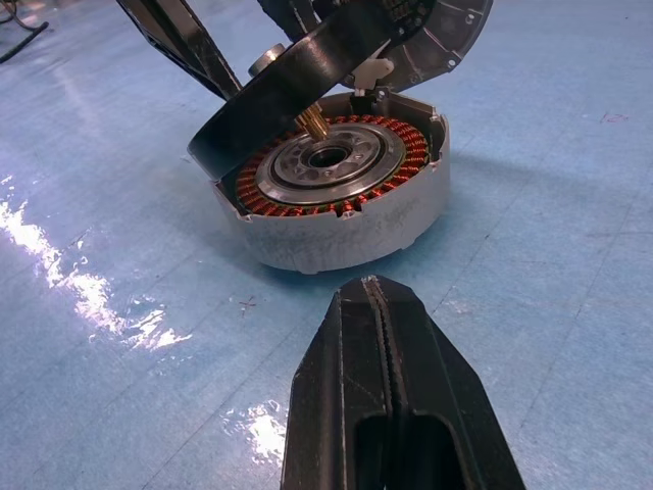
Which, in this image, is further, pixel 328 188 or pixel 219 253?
pixel 219 253

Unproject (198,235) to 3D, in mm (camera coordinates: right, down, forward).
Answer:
(-60, -5, 194)

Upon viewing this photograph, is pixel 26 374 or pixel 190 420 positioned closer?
pixel 190 420

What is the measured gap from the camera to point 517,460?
0.104 metres

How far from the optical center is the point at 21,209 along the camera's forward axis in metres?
0.245

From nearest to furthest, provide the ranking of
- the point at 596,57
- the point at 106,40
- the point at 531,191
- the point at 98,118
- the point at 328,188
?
the point at 328,188 < the point at 531,191 < the point at 596,57 < the point at 98,118 < the point at 106,40

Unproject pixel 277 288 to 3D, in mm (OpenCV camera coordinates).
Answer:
(-18, 17, 160)

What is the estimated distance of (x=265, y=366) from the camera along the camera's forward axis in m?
0.136

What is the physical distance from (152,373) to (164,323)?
0.022 m

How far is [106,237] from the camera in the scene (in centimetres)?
20.7

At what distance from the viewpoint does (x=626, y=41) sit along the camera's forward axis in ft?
0.849

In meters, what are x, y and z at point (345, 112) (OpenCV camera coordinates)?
(0.011, -0.064, 0.194)

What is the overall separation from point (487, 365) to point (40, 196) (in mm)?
272

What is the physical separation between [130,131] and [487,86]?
253mm

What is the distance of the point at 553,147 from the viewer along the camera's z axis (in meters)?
0.190

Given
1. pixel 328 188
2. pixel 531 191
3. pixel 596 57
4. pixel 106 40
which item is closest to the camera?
pixel 328 188

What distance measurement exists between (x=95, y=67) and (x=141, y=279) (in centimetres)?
37.7

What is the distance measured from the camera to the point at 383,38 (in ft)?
0.405

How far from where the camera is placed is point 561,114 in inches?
8.21

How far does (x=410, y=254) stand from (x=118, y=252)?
0.458 ft

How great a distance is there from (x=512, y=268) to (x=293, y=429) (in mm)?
113

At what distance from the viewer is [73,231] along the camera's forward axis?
0.217 m

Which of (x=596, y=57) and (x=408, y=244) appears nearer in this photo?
(x=408, y=244)
